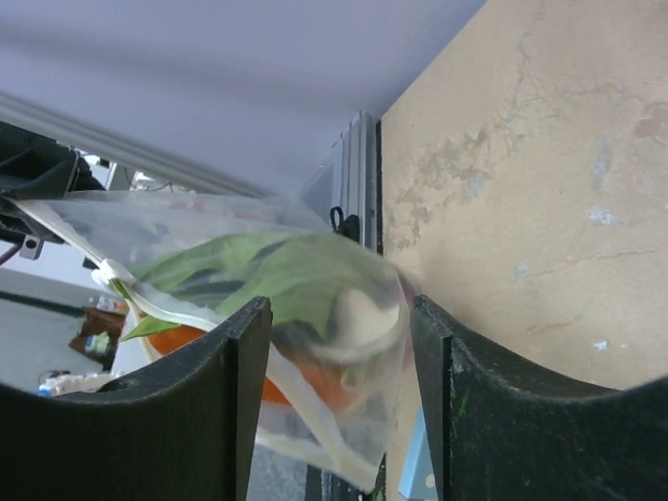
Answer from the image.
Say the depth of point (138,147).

Somewhere near 0.782 m.

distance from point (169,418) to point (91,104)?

Best guess: 0.787 m.

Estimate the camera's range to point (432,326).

About 0.108 m.

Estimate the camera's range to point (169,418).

About 0.061 m.

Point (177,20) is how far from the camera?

0.562 m.

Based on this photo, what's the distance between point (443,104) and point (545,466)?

They're about 0.494 m apart.

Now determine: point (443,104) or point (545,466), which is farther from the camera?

Point (443,104), by depth.

